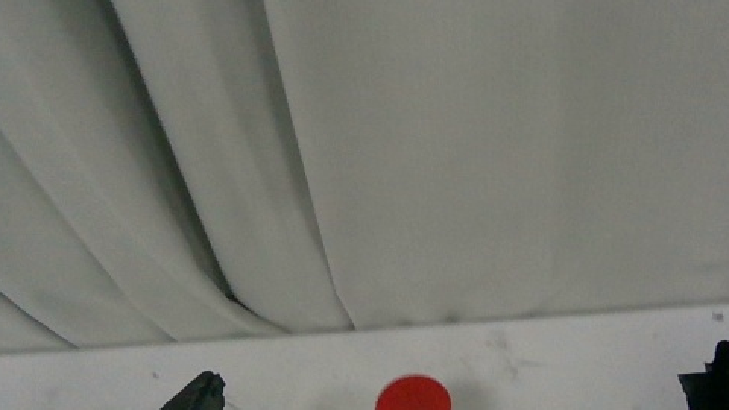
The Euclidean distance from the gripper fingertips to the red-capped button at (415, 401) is 202 millimetres.
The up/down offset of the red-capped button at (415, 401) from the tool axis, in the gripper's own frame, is 147 millimetres down.
